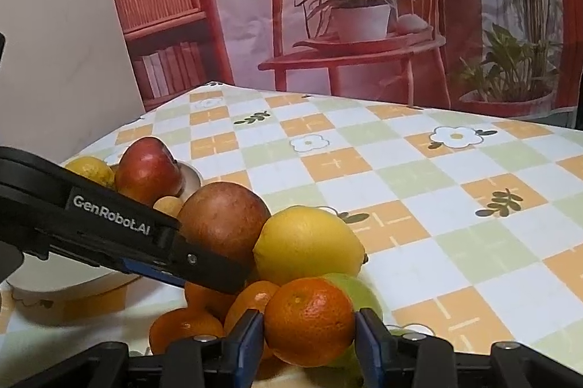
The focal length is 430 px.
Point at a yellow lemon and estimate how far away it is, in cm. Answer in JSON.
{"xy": [300, 242], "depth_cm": 23.2}
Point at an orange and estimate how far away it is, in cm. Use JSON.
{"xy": [310, 315], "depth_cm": 13.1}
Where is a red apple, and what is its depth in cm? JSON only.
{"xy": [147, 173], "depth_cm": 33.4}
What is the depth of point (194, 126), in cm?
54.4
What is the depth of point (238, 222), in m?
0.258
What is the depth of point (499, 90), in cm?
105.7
